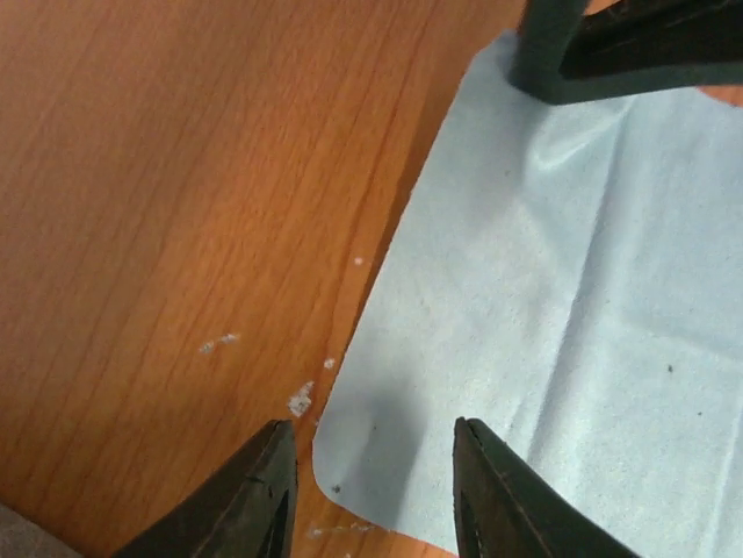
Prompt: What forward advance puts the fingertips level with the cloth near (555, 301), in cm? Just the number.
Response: 3.3

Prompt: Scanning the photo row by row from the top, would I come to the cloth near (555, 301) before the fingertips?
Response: yes

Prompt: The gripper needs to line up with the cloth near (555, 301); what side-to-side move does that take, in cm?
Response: right: 4.7

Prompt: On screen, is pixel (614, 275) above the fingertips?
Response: yes

